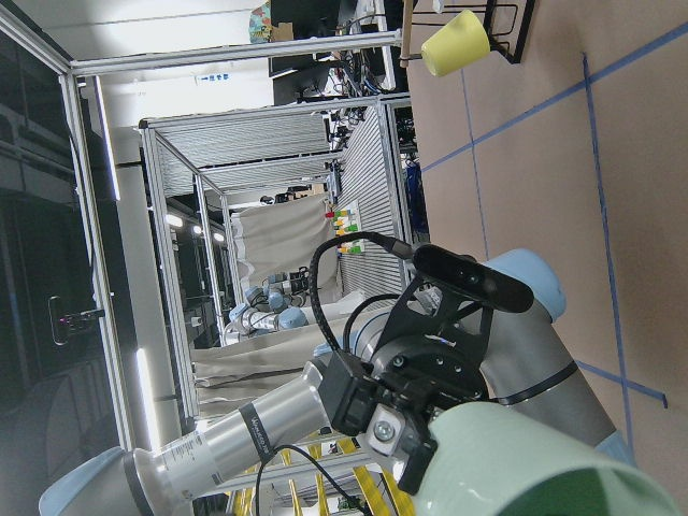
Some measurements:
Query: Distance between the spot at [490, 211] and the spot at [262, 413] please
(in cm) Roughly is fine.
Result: 64
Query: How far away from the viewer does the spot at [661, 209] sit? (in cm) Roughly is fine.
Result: 55
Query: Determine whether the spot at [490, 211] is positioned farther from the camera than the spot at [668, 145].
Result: yes
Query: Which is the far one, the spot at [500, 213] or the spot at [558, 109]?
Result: spot at [500, 213]
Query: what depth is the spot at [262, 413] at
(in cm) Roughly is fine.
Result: 58
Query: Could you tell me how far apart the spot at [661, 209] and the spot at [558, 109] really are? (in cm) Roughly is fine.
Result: 23
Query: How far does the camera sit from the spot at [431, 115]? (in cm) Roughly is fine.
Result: 127
